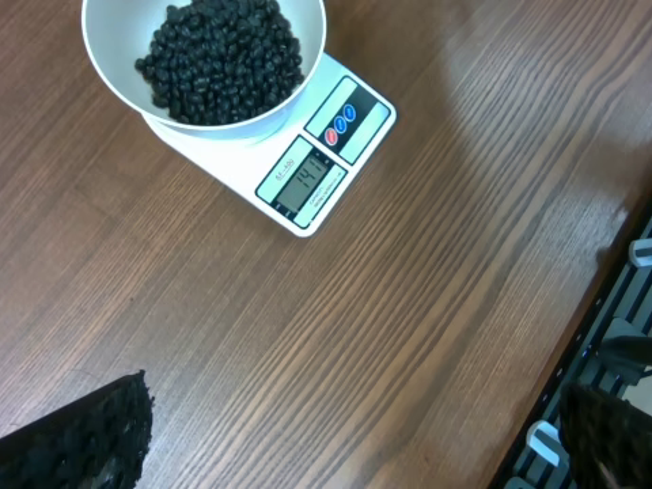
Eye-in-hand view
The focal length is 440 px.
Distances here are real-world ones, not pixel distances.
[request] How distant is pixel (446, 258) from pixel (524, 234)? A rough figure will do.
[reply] 9 centimeters.
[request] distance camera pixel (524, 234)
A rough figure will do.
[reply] 42 centimeters.
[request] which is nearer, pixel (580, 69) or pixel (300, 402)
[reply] Pixel (300, 402).
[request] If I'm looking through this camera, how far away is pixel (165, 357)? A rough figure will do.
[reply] 39 centimeters.
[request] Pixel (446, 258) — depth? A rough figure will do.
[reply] 41 centimeters.
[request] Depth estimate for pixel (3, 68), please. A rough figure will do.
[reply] 41 centimeters.
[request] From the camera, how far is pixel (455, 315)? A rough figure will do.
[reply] 40 centimeters.
